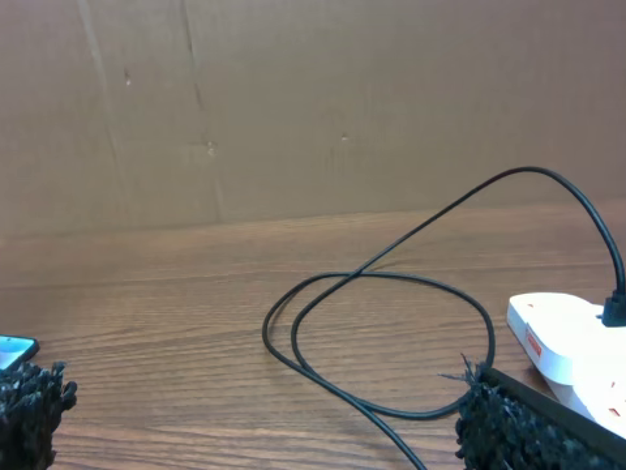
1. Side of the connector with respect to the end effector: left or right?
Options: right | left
right
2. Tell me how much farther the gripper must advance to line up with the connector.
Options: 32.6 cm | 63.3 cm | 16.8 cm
16.8 cm
